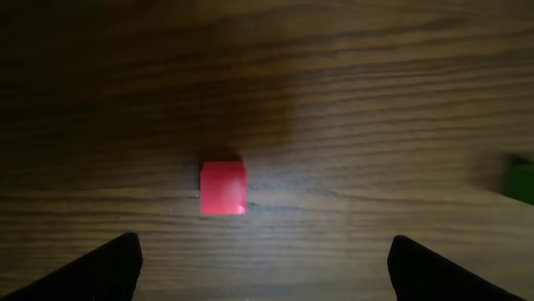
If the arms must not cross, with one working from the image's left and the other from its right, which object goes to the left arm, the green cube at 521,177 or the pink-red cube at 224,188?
The pink-red cube.
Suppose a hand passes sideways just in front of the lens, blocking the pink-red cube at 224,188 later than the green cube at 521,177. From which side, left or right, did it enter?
Right.
